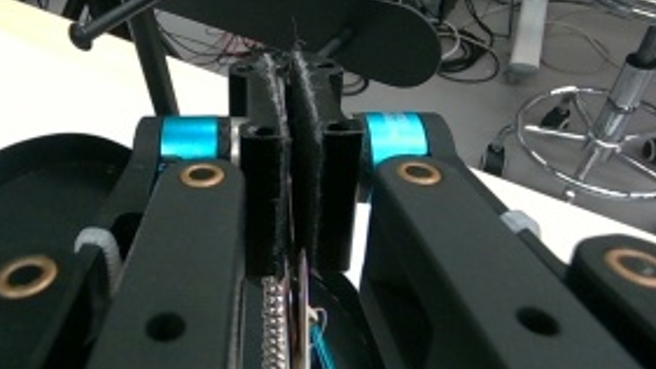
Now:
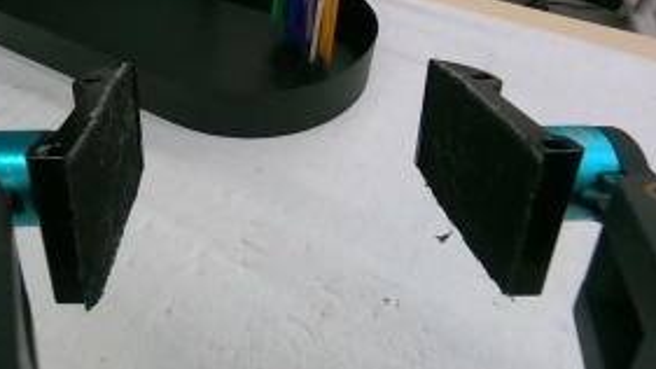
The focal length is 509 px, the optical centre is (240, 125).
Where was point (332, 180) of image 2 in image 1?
out of view
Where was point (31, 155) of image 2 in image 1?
on the gripper
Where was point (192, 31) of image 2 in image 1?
hidden
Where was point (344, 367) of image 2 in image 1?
out of view
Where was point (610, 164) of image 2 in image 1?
on the gripper
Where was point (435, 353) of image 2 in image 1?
out of view
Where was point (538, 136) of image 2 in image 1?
on the gripper
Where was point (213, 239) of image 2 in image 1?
out of view
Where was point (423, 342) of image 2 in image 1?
out of view
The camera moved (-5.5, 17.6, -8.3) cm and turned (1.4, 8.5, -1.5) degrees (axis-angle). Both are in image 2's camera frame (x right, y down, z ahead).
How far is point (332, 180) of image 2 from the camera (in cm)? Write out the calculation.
Match in image 1: out of view, so can't triangulate
Estimated depth ≈ 24.2 cm
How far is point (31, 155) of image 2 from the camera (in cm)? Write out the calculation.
Match in image 1: it moves with the camera, so can't triangulate
Estimated depth ≈ 7.6 cm
